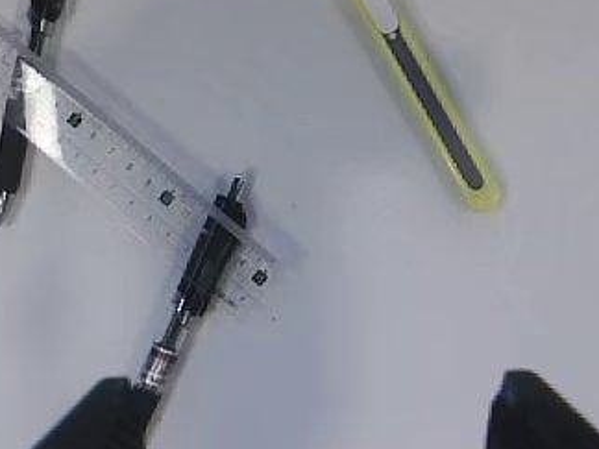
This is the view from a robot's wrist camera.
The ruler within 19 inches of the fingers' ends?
Yes.
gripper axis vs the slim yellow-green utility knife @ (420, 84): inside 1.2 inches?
No.
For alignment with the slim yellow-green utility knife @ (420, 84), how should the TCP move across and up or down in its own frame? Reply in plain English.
To line the gripper up with the slim yellow-green utility knife @ (420, 84) in its own frame, it should move 2.0 inches right and 1.2 inches down.
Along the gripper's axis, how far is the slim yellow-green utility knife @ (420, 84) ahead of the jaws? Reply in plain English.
The forward distance from the fingertips along the gripper's axis to the slim yellow-green utility knife @ (420, 84) is 9.7 inches.
